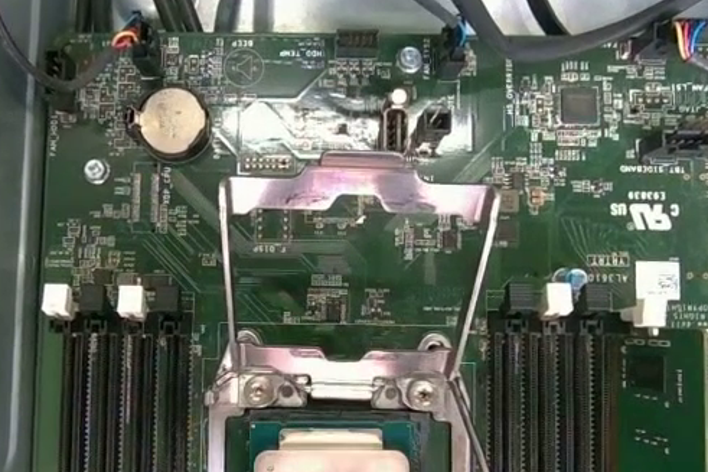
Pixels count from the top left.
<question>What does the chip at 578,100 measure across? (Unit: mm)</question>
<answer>11</answer>
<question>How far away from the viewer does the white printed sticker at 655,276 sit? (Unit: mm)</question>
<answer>169</answer>
